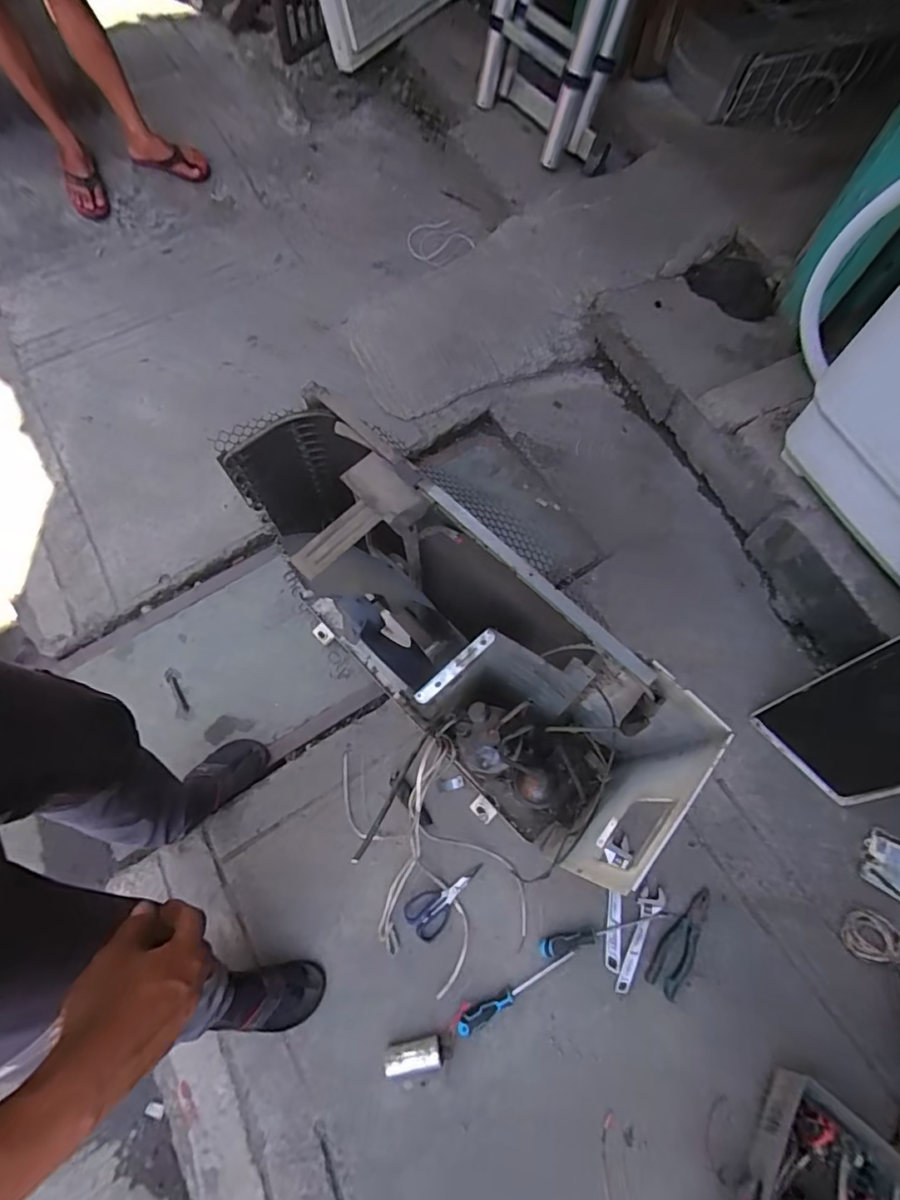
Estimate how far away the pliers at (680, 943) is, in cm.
100.8
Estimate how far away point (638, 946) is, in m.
1.015
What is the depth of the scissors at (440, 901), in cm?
105.0
